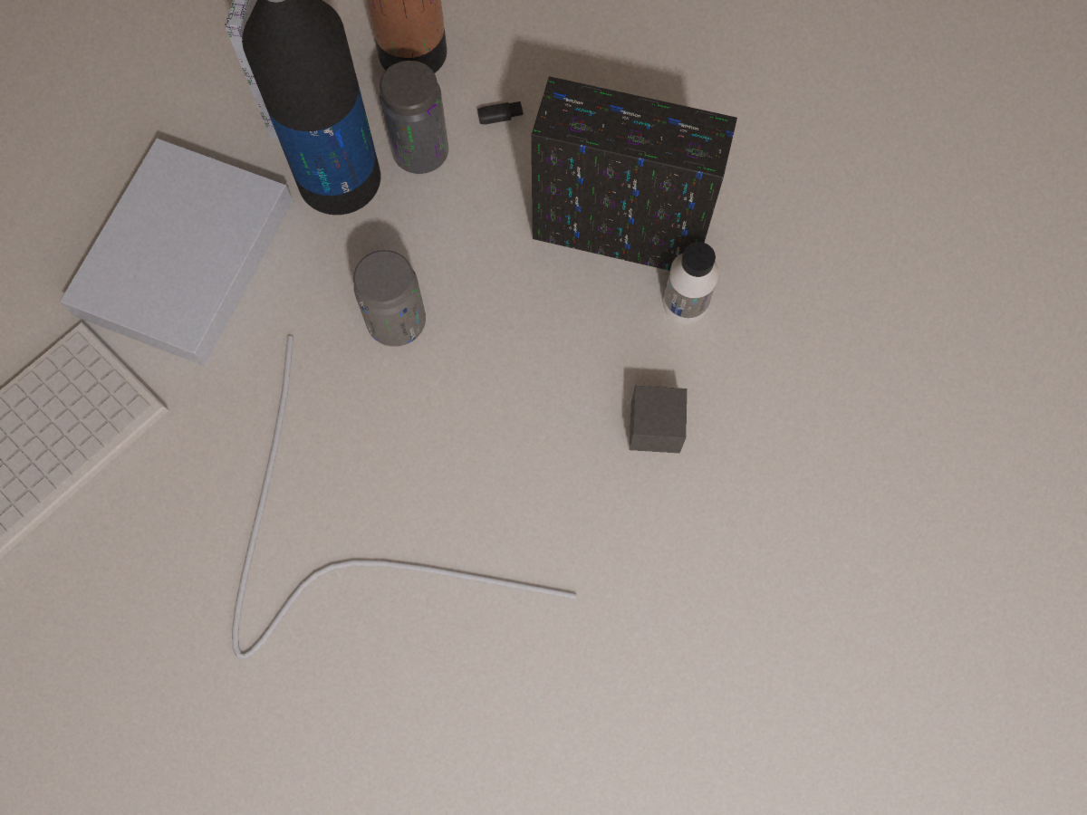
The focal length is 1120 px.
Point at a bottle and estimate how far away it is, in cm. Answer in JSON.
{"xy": [691, 283], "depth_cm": 105.3}
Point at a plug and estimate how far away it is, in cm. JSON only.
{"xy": [499, 112], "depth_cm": 119.3}
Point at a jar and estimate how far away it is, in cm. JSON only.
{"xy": [414, 116], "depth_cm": 108.6}
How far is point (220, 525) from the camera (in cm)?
105.9
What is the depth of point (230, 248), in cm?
111.6
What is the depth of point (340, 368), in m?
1.112
